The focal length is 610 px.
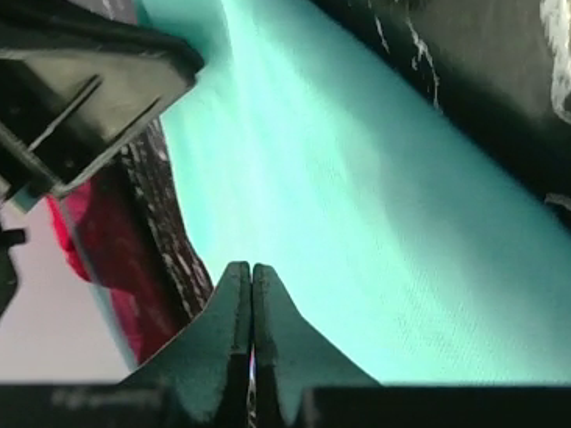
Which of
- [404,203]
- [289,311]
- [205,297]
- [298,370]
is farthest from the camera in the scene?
[205,297]

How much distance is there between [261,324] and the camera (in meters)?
0.102

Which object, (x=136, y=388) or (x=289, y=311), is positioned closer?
(x=136, y=388)

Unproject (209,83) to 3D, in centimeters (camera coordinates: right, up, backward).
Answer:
(-2.7, 4.7, -21.8)

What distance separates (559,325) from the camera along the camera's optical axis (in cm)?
11.8

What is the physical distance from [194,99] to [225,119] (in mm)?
21

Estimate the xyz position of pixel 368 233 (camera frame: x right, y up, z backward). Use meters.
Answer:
(0.021, -0.005, -0.160)

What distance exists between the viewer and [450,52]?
0.135 m

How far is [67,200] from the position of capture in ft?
2.121

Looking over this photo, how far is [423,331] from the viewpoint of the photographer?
15.7 centimetres

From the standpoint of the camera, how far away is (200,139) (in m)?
0.253

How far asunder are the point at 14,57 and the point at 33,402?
205 mm

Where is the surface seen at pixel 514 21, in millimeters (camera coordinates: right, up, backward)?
(43, 36, -116)

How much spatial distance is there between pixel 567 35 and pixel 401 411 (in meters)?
0.094

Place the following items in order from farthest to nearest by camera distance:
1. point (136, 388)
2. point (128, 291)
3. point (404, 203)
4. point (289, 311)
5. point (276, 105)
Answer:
point (128, 291) > point (276, 105) > point (404, 203) > point (289, 311) > point (136, 388)

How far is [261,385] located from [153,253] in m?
0.638

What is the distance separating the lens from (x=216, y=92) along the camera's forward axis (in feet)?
0.716

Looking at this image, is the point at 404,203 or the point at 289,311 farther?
the point at 404,203

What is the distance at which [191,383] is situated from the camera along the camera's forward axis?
0.077 meters

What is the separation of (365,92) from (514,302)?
0.192 feet

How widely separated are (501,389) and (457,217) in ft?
0.331

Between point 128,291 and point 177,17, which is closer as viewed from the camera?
point 177,17

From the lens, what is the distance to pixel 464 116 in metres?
0.140
